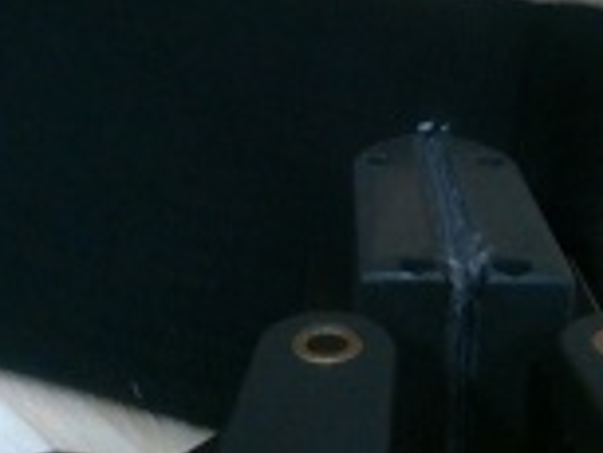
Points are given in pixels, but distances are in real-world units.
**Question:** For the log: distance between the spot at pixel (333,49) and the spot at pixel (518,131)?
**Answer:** About 2.6 cm, straight-line.

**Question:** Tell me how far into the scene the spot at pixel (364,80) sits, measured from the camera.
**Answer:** Roughly 10.9 cm.

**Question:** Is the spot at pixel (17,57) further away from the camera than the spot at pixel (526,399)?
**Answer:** Yep.

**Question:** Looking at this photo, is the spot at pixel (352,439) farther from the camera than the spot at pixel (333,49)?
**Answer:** Nope.

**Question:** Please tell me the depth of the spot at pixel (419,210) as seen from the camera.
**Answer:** Roughly 8.8 cm from the viewpoint.

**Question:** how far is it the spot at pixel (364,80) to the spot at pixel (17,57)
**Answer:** Just about 4.5 cm.

